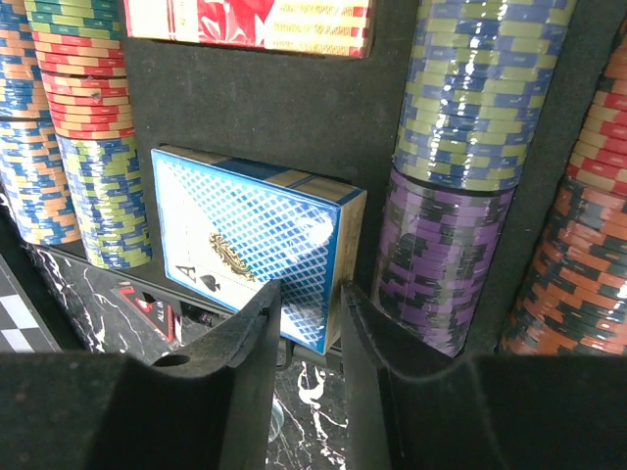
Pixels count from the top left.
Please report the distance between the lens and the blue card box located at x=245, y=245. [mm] About 155 mm
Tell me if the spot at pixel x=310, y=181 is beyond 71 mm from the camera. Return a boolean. True
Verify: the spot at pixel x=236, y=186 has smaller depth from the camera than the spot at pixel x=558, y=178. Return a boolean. False
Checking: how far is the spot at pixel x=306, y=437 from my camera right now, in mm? About 302 mm
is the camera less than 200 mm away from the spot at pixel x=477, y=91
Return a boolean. True
